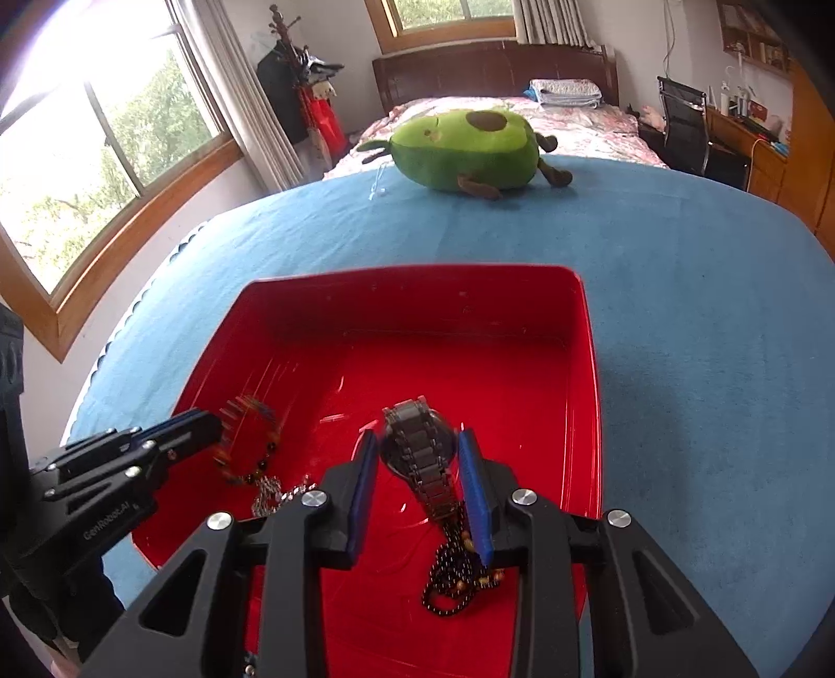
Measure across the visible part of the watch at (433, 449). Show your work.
True size ≈ 2.7 cm
Endpoints: (400, 477), (454, 433)
Size in the image = √((454 - 400)² + (477 - 433)²) = 70 px
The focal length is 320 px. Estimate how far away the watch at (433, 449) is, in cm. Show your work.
Distance from the camera = focal length · true size / size in the image = 320 · 2.7 / 70 = 12.3 cm
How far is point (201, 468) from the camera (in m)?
0.193
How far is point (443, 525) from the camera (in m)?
0.155
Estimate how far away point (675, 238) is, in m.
0.240
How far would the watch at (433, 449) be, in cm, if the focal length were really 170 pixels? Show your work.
Distance from the camera = focal length · true size / size in the image = 170 · 2.7 / 70 = 6.6 cm
